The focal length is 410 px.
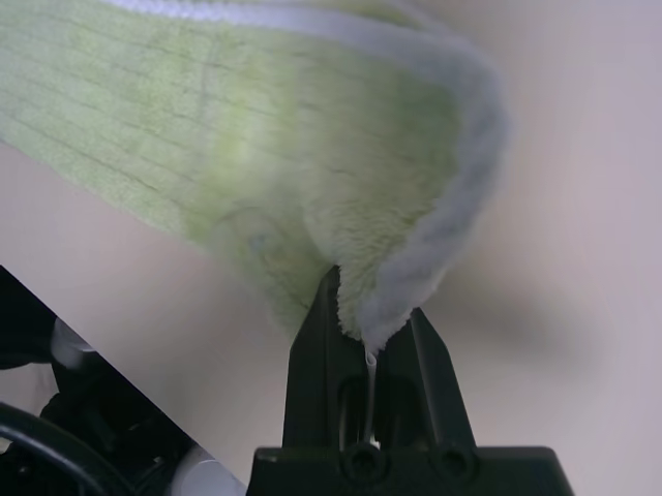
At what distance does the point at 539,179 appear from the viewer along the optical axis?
0.437 ft

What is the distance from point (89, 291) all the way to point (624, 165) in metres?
0.274

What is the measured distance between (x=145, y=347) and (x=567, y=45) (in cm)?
24.0

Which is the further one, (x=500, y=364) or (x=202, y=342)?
(x=202, y=342)

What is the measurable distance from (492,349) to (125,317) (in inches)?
7.85

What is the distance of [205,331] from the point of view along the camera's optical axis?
0.692 ft

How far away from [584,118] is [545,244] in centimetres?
4.2

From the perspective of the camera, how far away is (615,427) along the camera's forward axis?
135 millimetres

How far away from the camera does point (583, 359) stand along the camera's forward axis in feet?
0.446

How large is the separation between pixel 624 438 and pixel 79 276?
284mm

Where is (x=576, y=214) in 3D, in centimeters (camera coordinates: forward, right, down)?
(13.0, 8.2, -1.1)

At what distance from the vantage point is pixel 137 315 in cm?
23.4

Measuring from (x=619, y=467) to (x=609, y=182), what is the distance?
9.7 centimetres

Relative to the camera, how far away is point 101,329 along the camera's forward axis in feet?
0.800

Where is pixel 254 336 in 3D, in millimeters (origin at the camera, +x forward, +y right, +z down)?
(196, -33, 43)

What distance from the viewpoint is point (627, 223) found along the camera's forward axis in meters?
0.124

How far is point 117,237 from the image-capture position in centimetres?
23.6

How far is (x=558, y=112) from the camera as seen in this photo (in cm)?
13.1

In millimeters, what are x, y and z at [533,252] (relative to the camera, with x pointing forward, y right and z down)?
(136, 71, 2)

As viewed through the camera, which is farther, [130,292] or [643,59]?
[130,292]
